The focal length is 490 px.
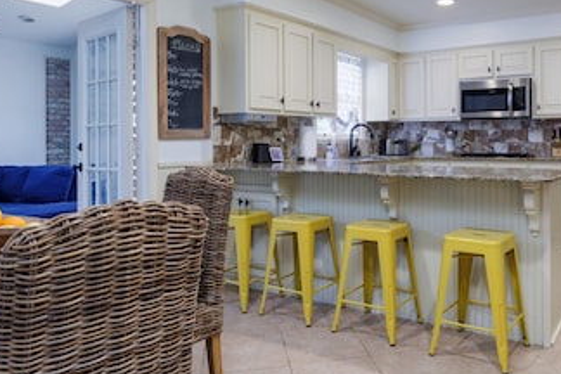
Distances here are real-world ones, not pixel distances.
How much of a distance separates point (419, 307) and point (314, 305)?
0.75 metres

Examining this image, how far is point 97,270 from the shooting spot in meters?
1.03

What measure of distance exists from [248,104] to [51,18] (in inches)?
114

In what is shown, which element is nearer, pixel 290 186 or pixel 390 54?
pixel 290 186

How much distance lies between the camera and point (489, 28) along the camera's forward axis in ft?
16.0

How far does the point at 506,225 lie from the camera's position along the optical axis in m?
2.52

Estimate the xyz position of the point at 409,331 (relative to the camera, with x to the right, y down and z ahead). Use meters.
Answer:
(0.75, 0.82, 2.81)

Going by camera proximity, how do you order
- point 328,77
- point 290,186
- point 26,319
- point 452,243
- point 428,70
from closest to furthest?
point 26,319, point 452,243, point 290,186, point 328,77, point 428,70

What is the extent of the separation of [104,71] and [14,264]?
3134 mm

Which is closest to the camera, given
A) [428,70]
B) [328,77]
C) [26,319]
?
[26,319]

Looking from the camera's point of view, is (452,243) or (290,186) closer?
(452,243)

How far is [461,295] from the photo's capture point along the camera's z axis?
8.79 ft

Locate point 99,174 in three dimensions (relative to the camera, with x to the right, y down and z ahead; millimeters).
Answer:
(-1275, -116, 3876)

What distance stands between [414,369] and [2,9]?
5058 millimetres

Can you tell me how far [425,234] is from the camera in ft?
9.34

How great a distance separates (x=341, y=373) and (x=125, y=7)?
9.04ft

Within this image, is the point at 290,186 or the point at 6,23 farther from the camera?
the point at 6,23

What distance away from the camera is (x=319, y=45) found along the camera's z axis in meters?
4.38

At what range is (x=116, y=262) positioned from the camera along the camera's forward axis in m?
1.05

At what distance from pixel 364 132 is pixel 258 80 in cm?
226

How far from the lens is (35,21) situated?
219 inches

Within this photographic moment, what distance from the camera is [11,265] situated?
94 centimetres

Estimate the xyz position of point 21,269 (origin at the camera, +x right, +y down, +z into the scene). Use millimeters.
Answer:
(-429, 134, 945)
